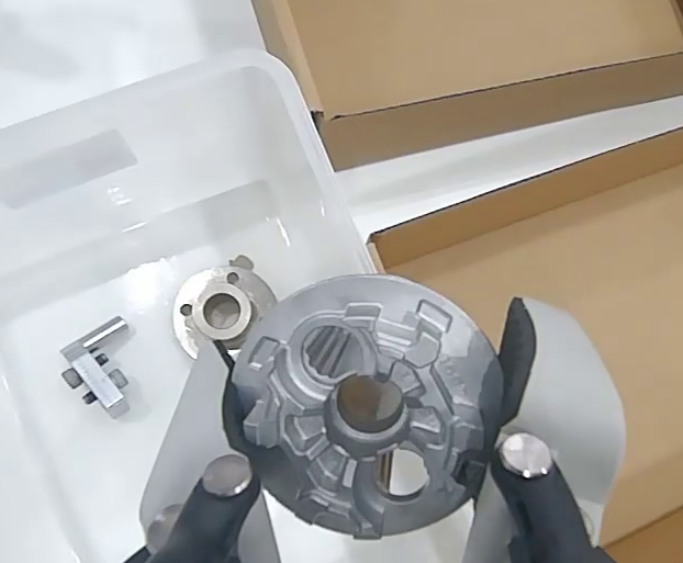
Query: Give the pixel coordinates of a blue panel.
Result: Can't see any blue panel.
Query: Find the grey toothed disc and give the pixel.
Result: (365, 419)
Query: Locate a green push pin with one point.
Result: No green push pin visible.
